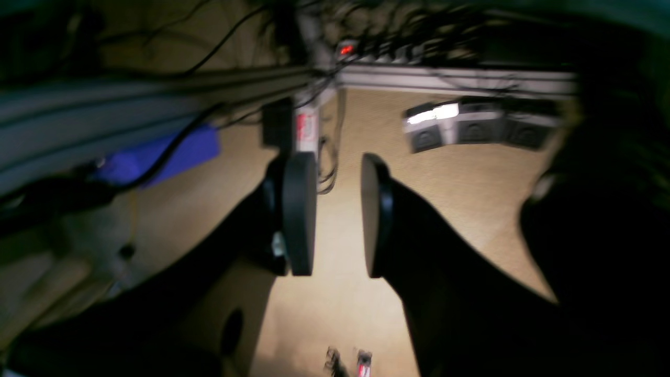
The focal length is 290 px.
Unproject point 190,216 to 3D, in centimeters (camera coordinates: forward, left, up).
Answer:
(109.3, 55.2, -10.4)

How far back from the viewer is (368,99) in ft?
2.499

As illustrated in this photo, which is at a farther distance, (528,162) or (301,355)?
(301,355)

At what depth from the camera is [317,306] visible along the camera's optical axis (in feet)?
3.968

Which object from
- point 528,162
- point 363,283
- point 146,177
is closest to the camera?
point 146,177

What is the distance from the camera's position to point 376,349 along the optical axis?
122.2 cm

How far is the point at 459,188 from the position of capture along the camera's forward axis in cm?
78.5

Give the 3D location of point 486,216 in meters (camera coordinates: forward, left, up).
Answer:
(0.793, -0.420, -0.075)

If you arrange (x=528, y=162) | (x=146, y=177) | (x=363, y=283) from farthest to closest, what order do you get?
(x=363, y=283) > (x=528, y=162) > (x=146, y=177)

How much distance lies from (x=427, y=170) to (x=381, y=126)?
0.176m

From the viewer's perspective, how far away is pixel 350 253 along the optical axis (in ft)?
3.467

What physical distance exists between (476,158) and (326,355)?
108.6cm

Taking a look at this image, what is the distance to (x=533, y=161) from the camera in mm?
700

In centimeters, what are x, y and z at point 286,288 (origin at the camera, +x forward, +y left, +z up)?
(121.1, 20.6, -41.8)

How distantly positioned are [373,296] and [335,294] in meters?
0.154

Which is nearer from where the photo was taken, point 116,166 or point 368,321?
point 116,166

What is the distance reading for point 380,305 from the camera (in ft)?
3.684

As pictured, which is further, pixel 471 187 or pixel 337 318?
pixel 337 318

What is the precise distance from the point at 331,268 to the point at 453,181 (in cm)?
57.3

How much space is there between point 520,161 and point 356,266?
0.640 metres

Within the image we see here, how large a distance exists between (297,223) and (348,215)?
89.8 cm

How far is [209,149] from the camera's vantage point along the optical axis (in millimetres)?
374

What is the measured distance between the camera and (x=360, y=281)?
110.0cm
